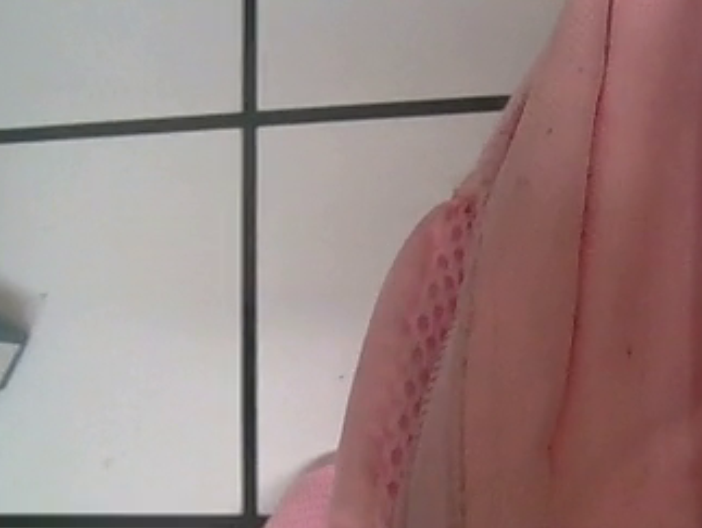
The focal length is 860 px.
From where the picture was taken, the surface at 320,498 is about 8in away.
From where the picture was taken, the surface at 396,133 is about 8in away.
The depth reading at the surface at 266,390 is 8in.
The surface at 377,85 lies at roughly 9in from the camera.
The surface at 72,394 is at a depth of 9in.
